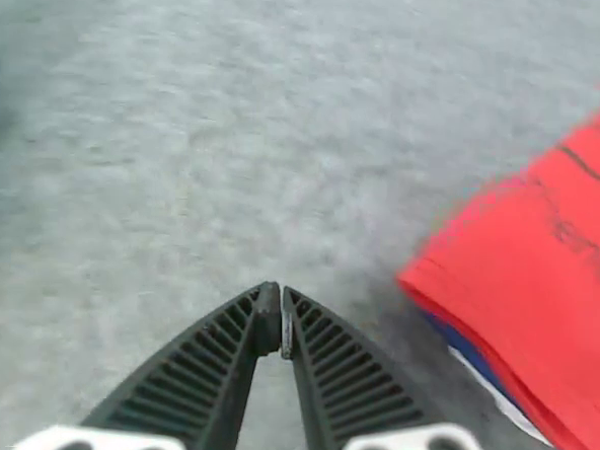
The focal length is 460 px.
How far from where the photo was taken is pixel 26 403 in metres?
0.188

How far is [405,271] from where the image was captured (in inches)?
8.18

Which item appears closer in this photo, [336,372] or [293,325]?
[336,372]

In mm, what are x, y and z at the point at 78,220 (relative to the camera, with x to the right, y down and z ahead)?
(-107, -2, 224)

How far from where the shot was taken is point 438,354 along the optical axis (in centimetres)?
22.2

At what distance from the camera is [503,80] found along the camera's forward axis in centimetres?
31.2

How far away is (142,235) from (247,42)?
0.145m

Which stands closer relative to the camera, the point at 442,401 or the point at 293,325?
the point at 293,325

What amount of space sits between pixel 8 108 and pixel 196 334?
20.8cm

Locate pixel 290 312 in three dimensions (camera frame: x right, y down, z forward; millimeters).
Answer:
(-3, 24, 123)

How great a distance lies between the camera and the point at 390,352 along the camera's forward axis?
0.218 m

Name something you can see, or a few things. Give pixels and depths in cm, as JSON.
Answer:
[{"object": "folded red shirt", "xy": [543, 281], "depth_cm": 20.0}]

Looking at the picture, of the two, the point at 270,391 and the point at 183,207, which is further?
the point at 183,207

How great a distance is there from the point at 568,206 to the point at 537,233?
0.080ft

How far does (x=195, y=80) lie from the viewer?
270 mm

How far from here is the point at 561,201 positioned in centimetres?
22.2

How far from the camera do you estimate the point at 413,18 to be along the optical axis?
0.327 metres

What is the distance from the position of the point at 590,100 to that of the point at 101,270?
33.0 centimetres
